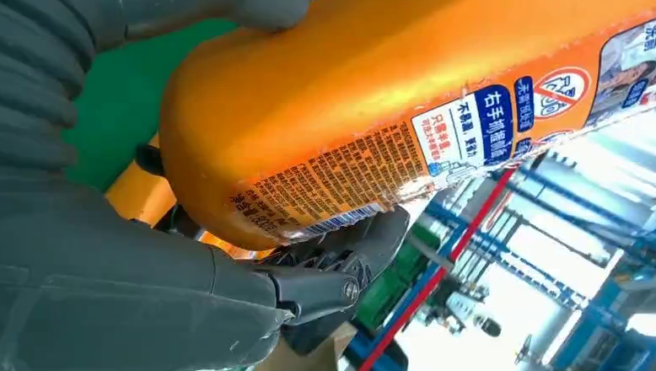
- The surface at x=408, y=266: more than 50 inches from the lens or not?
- Yes.
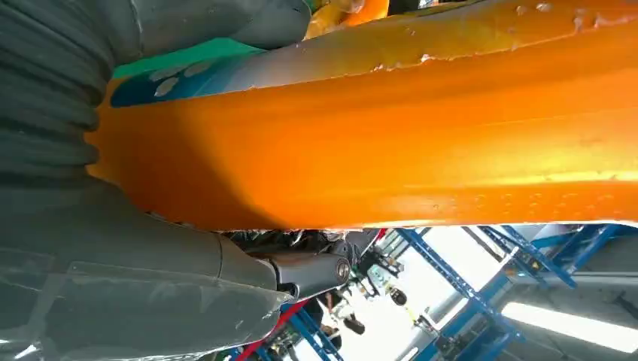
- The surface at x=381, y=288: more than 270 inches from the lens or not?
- No.
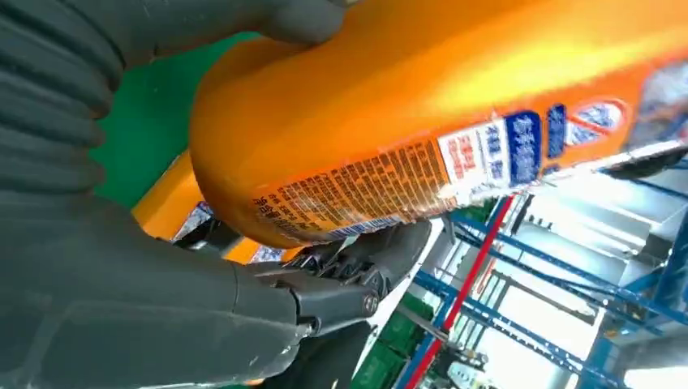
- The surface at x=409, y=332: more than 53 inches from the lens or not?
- Yes.
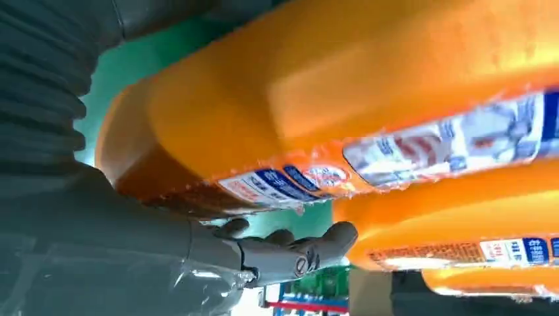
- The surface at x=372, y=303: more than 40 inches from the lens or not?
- No.
